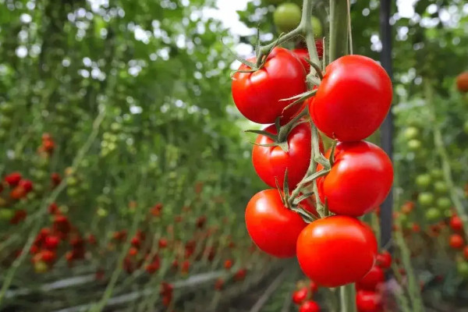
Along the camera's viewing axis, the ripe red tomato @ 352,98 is 19 inches out.
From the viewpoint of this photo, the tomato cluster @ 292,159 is 21 inches away.
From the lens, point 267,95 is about 21 inches away.
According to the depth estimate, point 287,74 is 21 inches from the camera.
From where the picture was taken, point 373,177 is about 20 inches away.
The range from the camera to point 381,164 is 20 inches.
